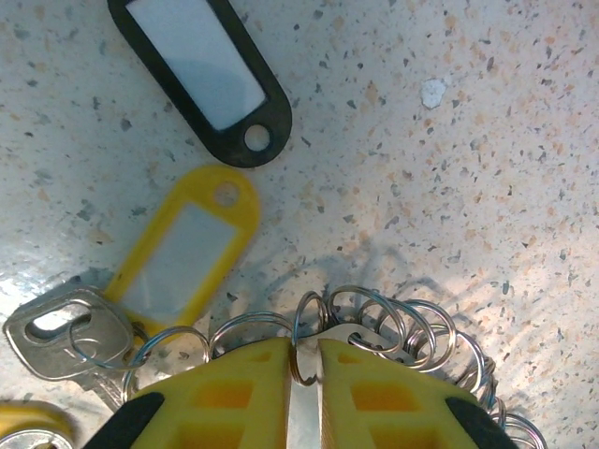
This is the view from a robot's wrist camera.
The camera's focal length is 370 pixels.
> what depth is point (149,95) at
7.7 centimeters
> Can you estimate how far point (266,354) is from point (158,85)?
6.3 centimeters
> How much is the distance from point (265,196) to point (149,95)?
3.4 centimeters
> For the log: distance between point (385,182) and point (371,117)?
1.8 centimeters
> distance from camera to point (385,182)?
10.0 centimeters
> how far away is point (266,354) from the camera in this shot
8.1 centimeters
